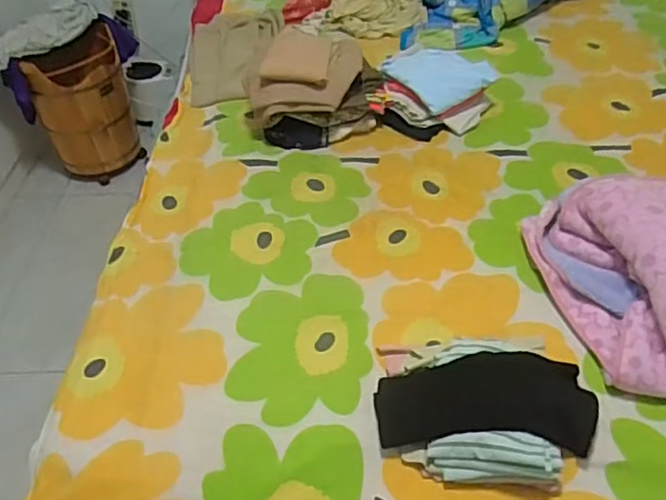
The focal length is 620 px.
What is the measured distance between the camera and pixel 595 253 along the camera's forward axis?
1.210 m

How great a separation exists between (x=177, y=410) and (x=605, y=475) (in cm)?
69.5

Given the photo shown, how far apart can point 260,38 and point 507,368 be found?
142.3 centimetres

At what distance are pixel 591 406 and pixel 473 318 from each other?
0.904ft

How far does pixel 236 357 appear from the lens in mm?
1125

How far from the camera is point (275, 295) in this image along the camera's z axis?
1228 millimetres

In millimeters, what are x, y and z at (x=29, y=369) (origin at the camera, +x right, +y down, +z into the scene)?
(-848, 334, 1725)

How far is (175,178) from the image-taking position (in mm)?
1533

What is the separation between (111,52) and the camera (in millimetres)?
2235

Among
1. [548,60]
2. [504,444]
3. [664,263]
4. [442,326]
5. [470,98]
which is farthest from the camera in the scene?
[548,60]

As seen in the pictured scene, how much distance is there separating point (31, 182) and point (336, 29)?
4.253 ft

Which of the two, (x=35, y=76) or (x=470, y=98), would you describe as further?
(x=35, y=76)

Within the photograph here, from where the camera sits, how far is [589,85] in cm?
177.0

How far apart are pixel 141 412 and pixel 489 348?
0.600m

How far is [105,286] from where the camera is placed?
4.160 feet

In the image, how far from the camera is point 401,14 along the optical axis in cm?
206.6

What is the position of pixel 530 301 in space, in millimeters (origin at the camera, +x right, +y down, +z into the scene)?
(383, 100, 1195)

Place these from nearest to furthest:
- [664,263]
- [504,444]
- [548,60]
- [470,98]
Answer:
[504,444] < [664,263] < [470,98] < [548,60]

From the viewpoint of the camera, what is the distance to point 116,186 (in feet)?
7.592

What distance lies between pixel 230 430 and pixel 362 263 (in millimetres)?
433

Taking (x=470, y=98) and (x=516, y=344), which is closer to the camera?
(x=516, y=344)

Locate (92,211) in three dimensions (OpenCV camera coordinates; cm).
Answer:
(-83.9, -13.3, 215.4)

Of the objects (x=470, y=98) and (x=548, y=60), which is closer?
(x=470, y=98)
